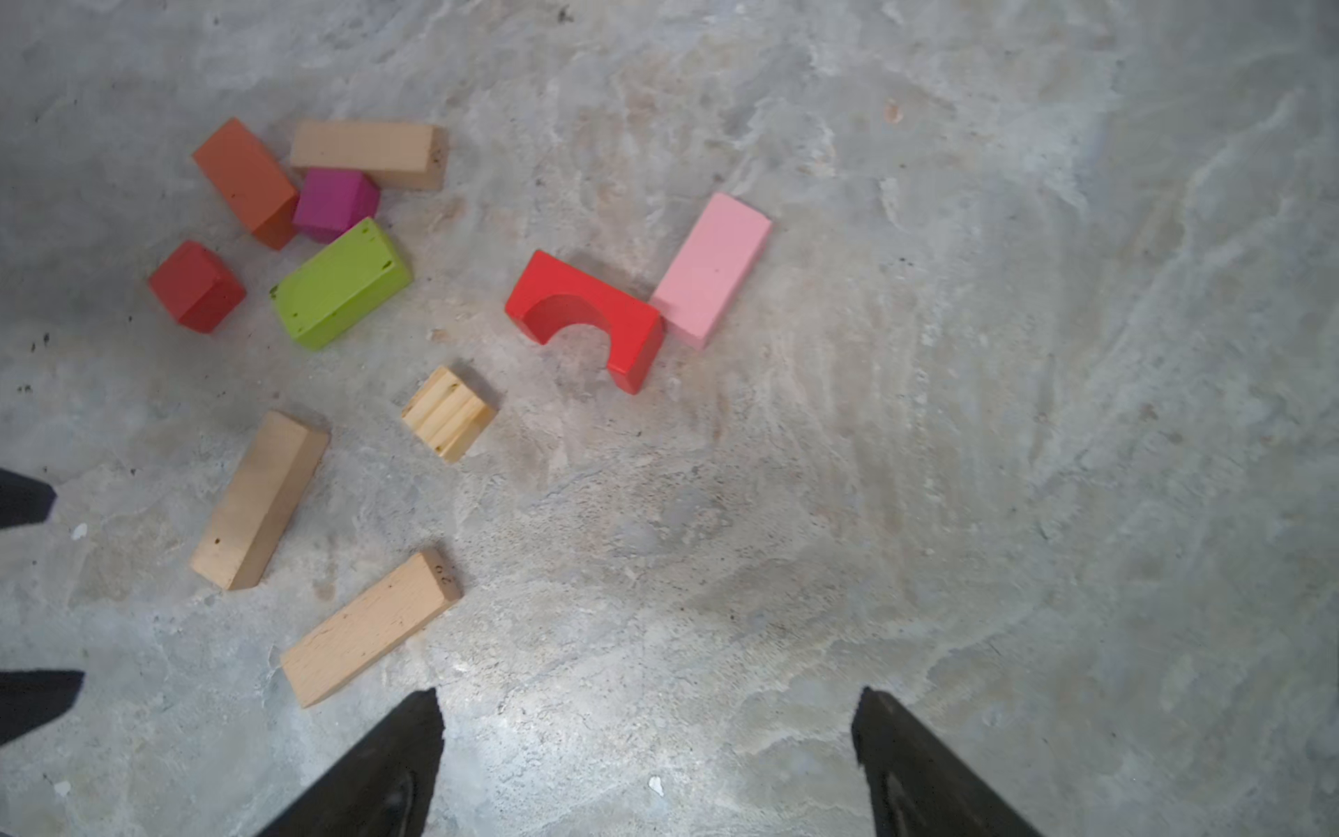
The actual length of the pink brick located at <704, 277> is close to 6.4 cm.
Edge to edge, the orange brick located at <234, 158> spans 3.1 cm.
Based on the photo, the length of the orange brick located at <234, 158> is estimated at 6.3 cm.
Between the pink brick located at <704, 277> and the orange brick located at <234, 158>, the one closer to the camera is the pink brick.
To grasp the pink brick located at <704, 277>, the gripper must open about 3.1 cm.
